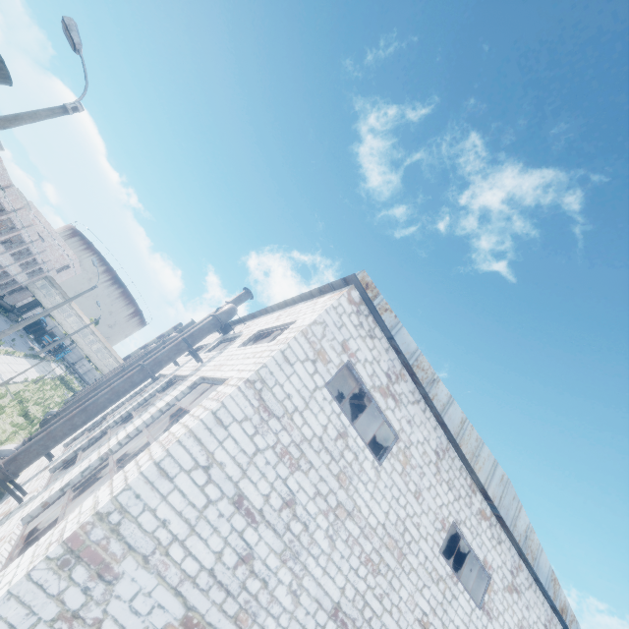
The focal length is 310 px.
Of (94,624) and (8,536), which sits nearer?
(94,624)

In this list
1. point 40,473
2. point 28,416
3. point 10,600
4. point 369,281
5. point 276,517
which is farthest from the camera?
point 28,416

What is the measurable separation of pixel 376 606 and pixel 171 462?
257 inches

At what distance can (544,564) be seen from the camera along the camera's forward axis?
11.9m

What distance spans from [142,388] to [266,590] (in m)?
13.5

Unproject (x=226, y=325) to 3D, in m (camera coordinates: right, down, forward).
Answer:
(-4.44, 0.57, 15.88)

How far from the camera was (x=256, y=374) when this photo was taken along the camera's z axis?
23.0 ft

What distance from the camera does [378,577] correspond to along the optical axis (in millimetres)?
8039

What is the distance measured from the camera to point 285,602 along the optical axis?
262 inches

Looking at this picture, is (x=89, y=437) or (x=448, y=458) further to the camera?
(x=89, y=437)

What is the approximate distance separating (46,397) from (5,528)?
28882 mm

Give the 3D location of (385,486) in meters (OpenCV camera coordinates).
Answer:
(1.95, 4.69, 8.59)

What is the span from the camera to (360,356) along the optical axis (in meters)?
8.77

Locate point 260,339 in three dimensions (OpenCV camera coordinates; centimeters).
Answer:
(-207, 97, 1216)

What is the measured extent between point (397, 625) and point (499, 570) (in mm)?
5049

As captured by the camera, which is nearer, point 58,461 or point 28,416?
point 58,461

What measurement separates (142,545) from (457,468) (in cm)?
919

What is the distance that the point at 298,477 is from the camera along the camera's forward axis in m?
7.22

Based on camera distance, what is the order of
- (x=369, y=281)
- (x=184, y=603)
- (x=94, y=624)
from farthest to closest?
(x=369, y=281) → (x=184, y=603) → (x=94, y=624)

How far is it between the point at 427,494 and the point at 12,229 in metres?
45.4

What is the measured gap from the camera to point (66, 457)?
11.5 metres

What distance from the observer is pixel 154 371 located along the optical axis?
37.6 feet

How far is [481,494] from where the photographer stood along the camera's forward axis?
35.6ft
